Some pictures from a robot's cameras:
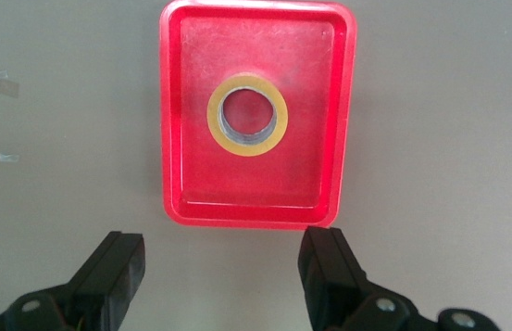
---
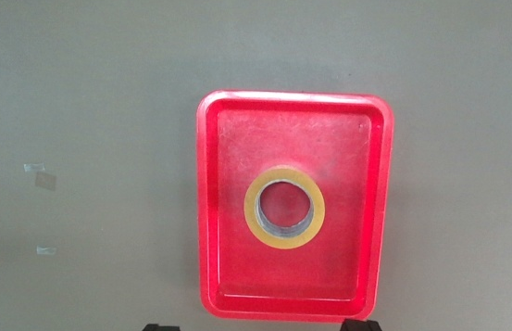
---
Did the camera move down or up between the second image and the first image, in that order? Down
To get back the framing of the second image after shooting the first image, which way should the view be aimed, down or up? Up
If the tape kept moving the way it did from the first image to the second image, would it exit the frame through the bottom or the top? The bottom
